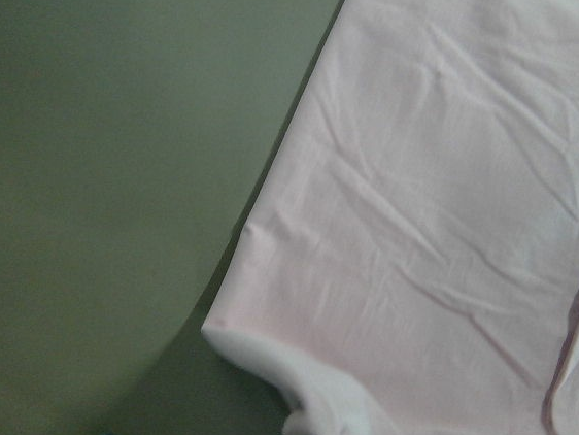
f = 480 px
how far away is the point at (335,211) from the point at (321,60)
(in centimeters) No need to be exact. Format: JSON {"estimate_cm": 10}
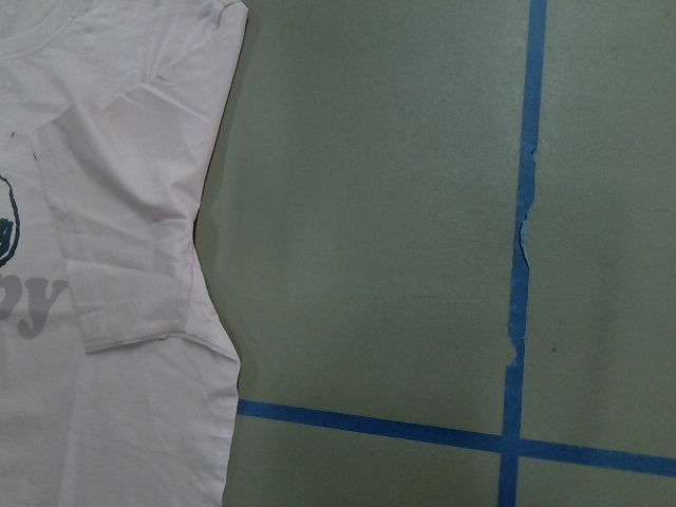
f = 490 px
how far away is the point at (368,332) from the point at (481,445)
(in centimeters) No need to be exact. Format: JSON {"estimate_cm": 9}
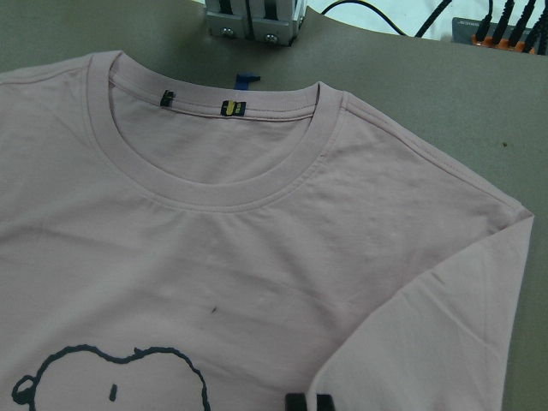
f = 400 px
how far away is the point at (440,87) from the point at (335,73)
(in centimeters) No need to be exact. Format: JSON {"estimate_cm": 8}
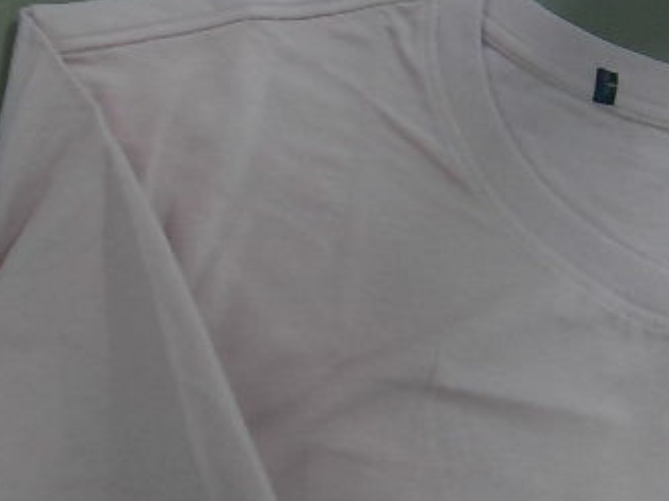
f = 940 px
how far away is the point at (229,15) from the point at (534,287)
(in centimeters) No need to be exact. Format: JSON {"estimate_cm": 13}
